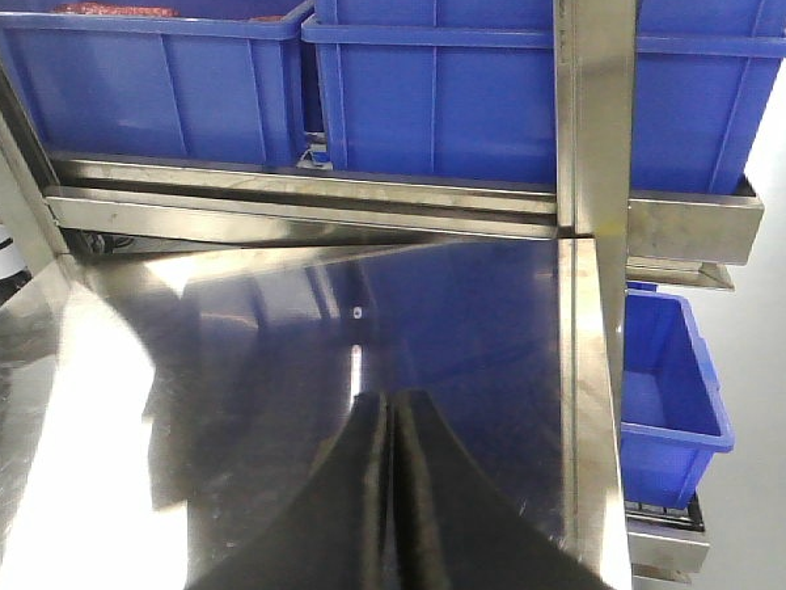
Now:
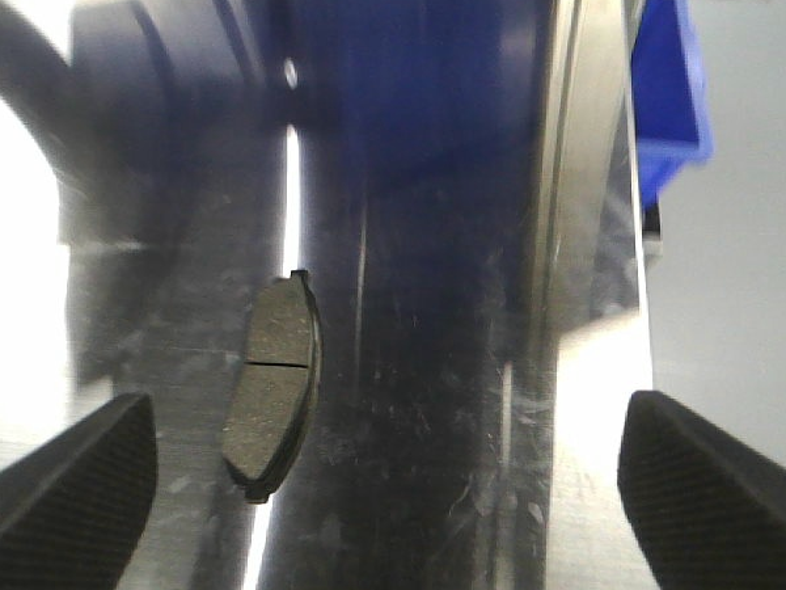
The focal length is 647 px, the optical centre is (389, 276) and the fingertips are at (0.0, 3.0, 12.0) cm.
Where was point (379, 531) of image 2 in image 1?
out of view
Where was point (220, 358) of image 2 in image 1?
[289, 492]
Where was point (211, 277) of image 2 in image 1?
[284, 439]
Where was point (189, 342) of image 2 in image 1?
[263, 482]
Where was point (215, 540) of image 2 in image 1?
out of view
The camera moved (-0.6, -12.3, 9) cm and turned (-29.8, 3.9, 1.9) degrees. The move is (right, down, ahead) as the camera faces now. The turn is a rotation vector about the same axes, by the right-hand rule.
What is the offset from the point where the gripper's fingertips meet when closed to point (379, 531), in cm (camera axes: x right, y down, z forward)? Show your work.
Same point in image 1: out of view, so can't triangulate
Depth by eye ≈ 28.5 cm
Right of the camera = (x - centre x) × depth / focal length = (379 - 389) × 28.5 / 647 = -0.4 cm
Down from the camera = (y - centre y) × depth / focal length = (531 - 276) × 28.5 / 647 = 11.2 cm
From the fingertips = (right, down, depth) - fingertips = (-0.4, 11.2, 28.5) - (0.0, 3.0, 12.0) = (-0.4, 8.2, 16.5) cm
Would the fingertips close on that exact spot? no
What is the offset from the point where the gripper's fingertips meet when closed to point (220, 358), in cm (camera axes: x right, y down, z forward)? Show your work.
Same point in image 1: (289, 492)
Lens distortion: small
Corrected for the turn = (289, 492) rotated by (29.8, -3.9, -1.9) degrees = (248, 151)
Disparity in y = 151 - 358 = -207 px
Pixels from centre = 151 - 276 = -125 px
Depth = (focal length × move down - pixels from centre × move ahead) / disparity = (647 × (-12.3) - (-125) × 9) / (-207) = (-7958.1 - (-1125)) / (-207) = -6833.1 / (-207) = 33.0 cm
Right of the camera = (x - centre x) × depth / focal length = (220 - 389) × 33.0 / 647 = -8.6 cm
Down from the camera = (y - centre y) × depth / focal length = (358 - 276) × 33.0 / 647 = 4.2 cm
From the fingertips = (right, down, depth) - fingertips = (-8.6, 4.2, 33.0) - (0.0, 3.0, 12.0) = (-8.6, 1.2, 21.0) cm
Would the fingertips close on that exact spot? no
